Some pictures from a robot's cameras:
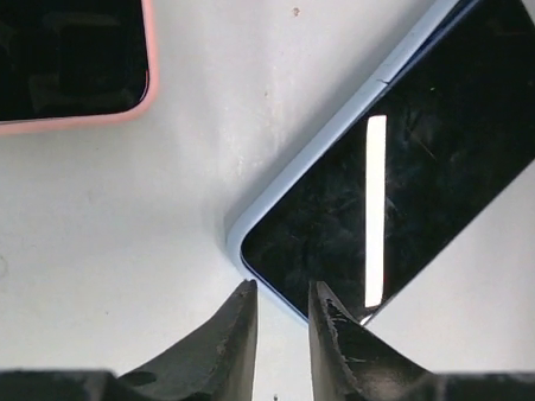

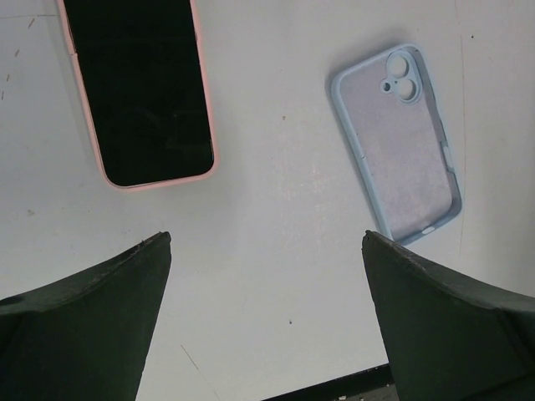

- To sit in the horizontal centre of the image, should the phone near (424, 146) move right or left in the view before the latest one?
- Left.
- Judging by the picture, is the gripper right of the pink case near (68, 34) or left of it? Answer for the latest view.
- Right.
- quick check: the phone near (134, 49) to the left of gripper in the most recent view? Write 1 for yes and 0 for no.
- 1
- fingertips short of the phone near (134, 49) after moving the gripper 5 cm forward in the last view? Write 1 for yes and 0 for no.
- 1
